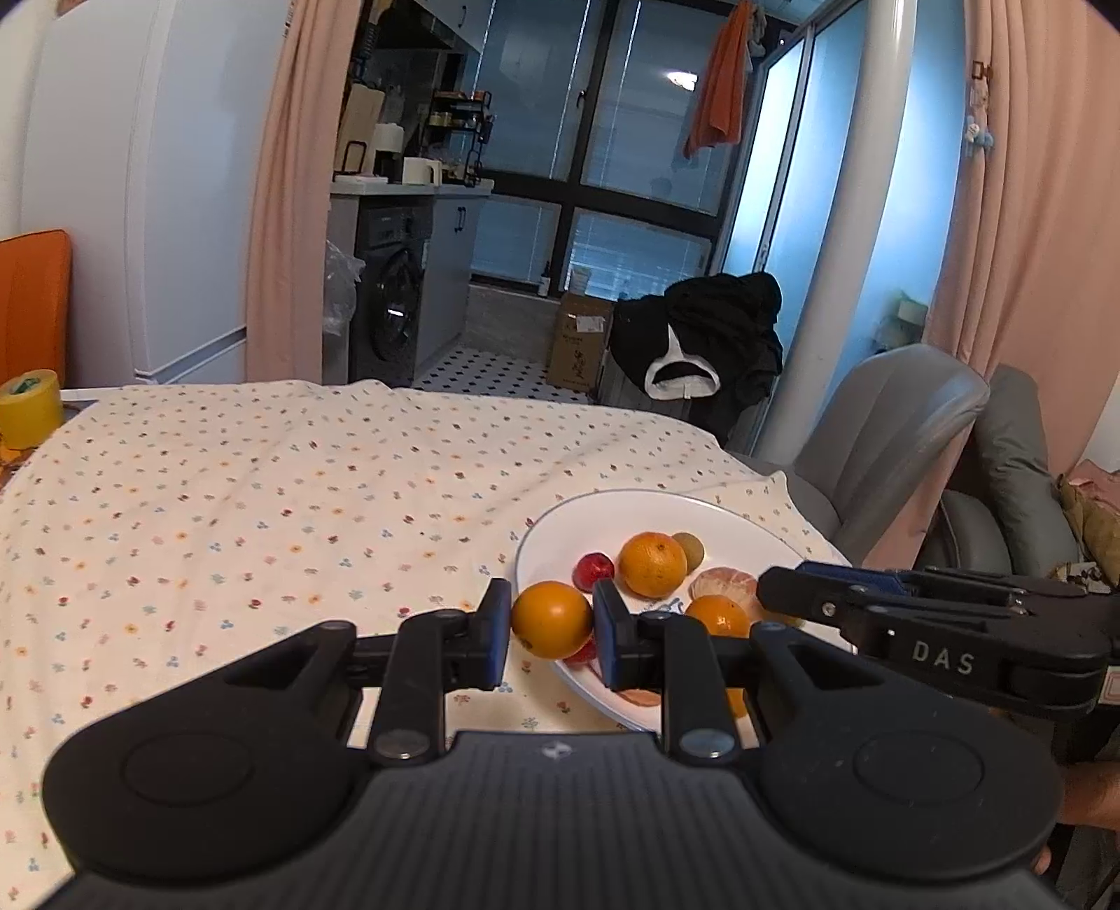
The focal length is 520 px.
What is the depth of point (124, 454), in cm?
32.7
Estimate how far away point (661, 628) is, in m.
0.103
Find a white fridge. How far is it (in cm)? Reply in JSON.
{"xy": [188, 121], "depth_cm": 61.0}
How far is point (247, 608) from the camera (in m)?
0.249
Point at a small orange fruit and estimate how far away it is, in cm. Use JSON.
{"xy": [651, 563], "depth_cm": 30.6}
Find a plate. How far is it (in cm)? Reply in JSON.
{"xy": [589, 523], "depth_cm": 34.0}
